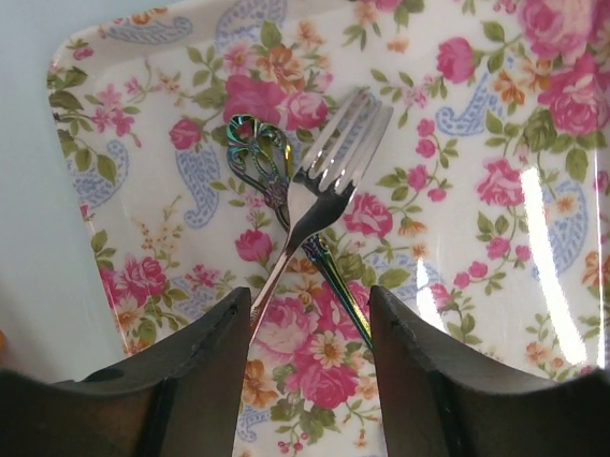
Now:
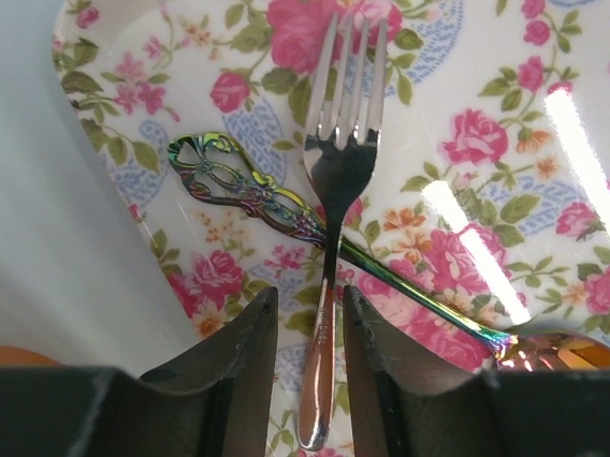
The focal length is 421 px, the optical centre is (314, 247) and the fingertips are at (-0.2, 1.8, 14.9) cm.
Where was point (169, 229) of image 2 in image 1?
[111, 231]
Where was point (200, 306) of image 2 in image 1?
[122, 300]
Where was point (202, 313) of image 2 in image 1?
[123, 306]
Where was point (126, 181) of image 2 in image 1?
[83, 185]
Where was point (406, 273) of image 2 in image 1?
[297, 310]
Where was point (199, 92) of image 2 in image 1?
[161, 128]
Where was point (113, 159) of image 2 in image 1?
[77, 165]
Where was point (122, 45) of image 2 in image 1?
[108, 78]
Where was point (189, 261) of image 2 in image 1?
[122, 260]
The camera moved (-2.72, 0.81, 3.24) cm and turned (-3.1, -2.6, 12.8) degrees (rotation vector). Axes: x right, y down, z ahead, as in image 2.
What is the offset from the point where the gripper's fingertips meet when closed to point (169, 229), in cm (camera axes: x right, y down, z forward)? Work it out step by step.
Same point in image 1: (111, 231)
Lens distortion: small
Without the rotation = (111, 231) rotated by (3.1, 2.6, -12.8) degrees = (133, 251)
Disparity in x = 133 - 169 = -36 px
Pixels from centre = 133 - 314 = -181 px
Depth = (focal length · move right - pixels from centre · move ahead) / disparity = (421 · (-2.72) - (-181) · 3.24) / (-36) = (-1145.12 - (-586.44)) / (-36) = -558.68 / (-36) = 15.5 cm
Right of the camera = (x - centre x) · depth / focal length = (169 - 314) · 15.5 / 421 = -5.3 cm
Down from the camera = (y - centre y) · depth / focal length = (229 - 247) · 15.5 / 421 = -0.7 cm
Offset = (right, down, depth) - fingertips = (-5.3, -0.7, 15.5) - (-0.2, 1.8, 14.9) = (-5.1, -2.5, 0.6) cm
If I closed now, would that point be between the fingertips? no
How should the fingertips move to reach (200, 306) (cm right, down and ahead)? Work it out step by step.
Same point in image 1: (122, 300)
Lens distortion: small
Without the rotation = (122, 300) rotated by (3.1, 2.6, -12.8) degrees = (159, 314)
Disparity in x = 159 - 200 = -41 px
Pixels from centre = 159 - 314 = -155 px
Depth = (focal length · move right - pixels from centre · move ahead) / disparity = (421 · (-2.72) - (-155) · 3.24) / (-41) = (-1145.12 - (-502.2)) / (-41) = -642.92 / (-41) = 15.7 cm
Right of the camera = (x - centre x) · depth / focal length = (200 - 314) · 15.7 / 421 = -4.3 cm
Down from the camera = (y - centre y) · depth / focal length = (306 - 247) · 15.7 / 421 = 2.2 cm
Offset = (right, down, depth) - fingertips = (-4.3, 2.2, 15.7) - (-0.2, 1.8, 14.9) = (-4.1, 0.4, 0.8) cm
If I closed now, would that point be between the fingertips? maybe
